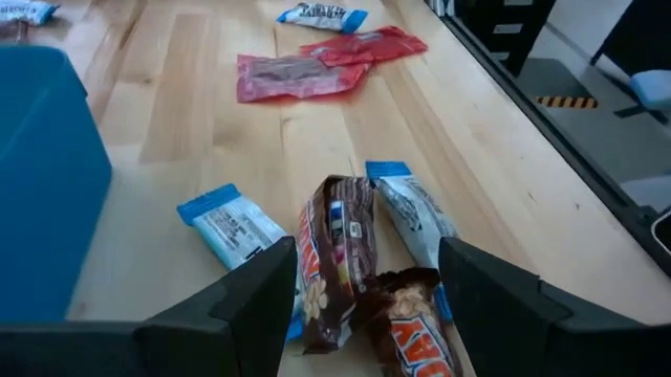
**Question:** Is the distance from the camera to the spot at pixel <217, 174> greater than the distance to the spot at pixel <4, 224>?
A: No
B: Yes
**Answer:** B

**Question:** Is the distance from the camera to the spot at pixel <59, 286> greater than the distance to the spot at pixel <290, 123>?
A: Yes
B: No
**Answer:** B

**Question:** Is the distance from the camera to the spot at pixel <447, 189> greater than the distance to the spot at pixel <232, 212>?
A: No
B: Yes
**Answer:** B

**Question:** How far does the spot at pixel <170, 211> lie from the point of view of this shot?
A: 7.4 centimetres
B: 18.5 centimetres
C: 29.2 centimetres
D: 11.7 centimetres
**Answer:** B

